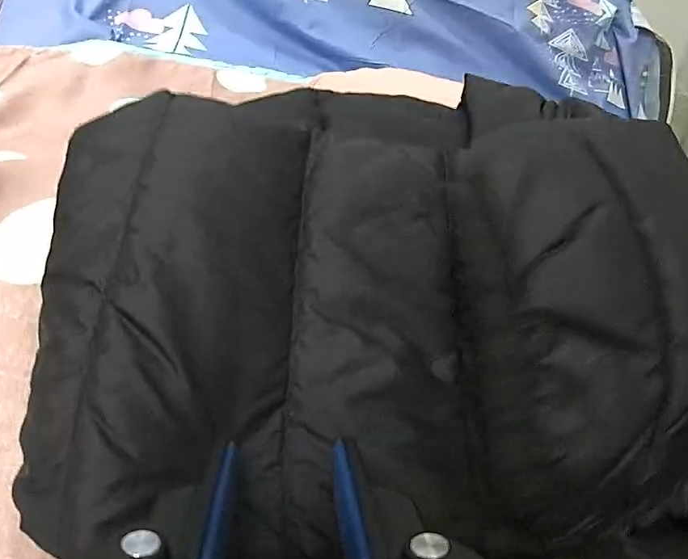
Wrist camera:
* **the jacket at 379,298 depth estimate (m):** 0.159
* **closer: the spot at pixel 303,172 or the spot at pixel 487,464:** spot at pixel 487,464
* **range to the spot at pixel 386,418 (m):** 0.135
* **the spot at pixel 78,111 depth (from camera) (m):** 0.435
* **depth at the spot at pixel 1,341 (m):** 0.146
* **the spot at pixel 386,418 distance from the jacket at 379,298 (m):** 0.040
